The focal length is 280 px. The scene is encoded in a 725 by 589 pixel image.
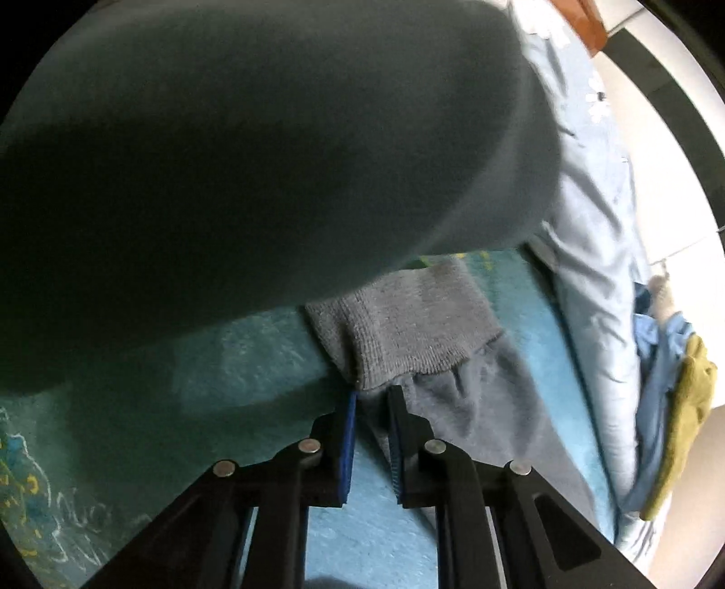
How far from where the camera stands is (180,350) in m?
0.107

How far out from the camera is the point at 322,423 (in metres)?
0.092

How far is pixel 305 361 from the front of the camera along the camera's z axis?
12.8cm

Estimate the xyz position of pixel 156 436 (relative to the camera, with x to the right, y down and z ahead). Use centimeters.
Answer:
(-9.7, 5.5, 9.2)

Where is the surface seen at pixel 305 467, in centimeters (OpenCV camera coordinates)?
(-1.6, 4.0, 6.5)

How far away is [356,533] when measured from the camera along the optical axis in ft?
0.361

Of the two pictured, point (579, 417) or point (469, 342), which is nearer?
point (469, 342)

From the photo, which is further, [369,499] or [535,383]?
[535,383]

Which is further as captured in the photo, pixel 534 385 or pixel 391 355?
pixel 534 385

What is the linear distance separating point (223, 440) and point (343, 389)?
0.208 ft

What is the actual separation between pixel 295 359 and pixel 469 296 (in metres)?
0.097

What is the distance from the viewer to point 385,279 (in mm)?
138

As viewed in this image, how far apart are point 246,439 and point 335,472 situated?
6.5 cm

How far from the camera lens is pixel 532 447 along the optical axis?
14.0cm

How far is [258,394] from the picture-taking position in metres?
0.115

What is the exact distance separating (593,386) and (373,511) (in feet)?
0.790

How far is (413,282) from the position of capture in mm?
137

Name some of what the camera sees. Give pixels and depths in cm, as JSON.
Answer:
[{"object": "grey knit sweater", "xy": [476, 408], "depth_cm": 12.7}, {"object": "teal floral blanket", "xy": [254, 372], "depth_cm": 11.7}]
